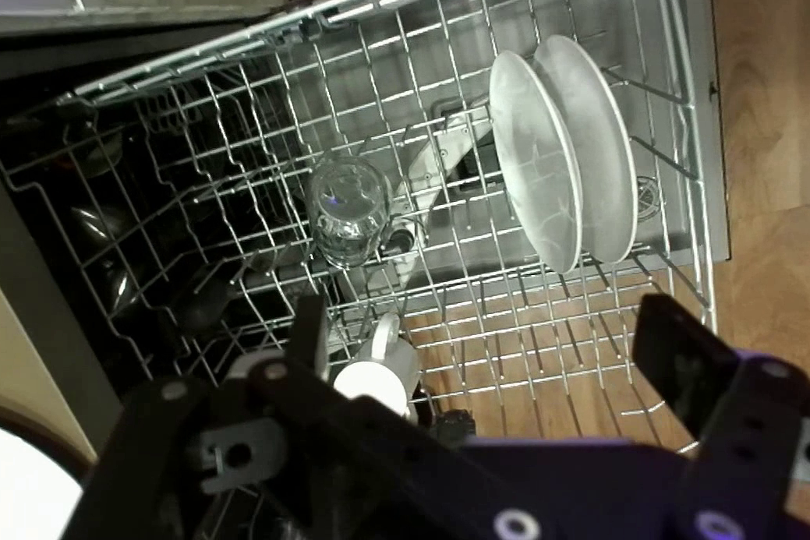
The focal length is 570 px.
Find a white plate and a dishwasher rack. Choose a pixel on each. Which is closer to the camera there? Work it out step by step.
White plate: pixel (567, 69), depth ≈ 42.5 cm
Dishwasher rack: pixel (182, 143), depth ≈ 63.6 cm
Compare the depths: 42.5 < 63.6
Closer to the camera: white plate
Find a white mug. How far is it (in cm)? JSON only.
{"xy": [380, 375], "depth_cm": 60.1}
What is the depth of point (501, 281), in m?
0.65
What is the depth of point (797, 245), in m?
1.15
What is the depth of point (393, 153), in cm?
62.2
